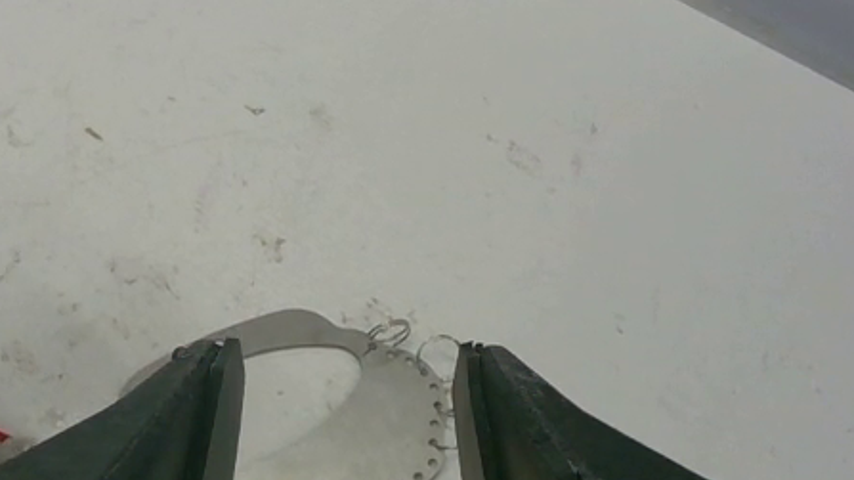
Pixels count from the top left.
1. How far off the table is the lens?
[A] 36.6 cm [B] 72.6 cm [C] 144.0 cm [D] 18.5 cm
A
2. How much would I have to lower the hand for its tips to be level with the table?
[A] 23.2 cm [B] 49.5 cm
A
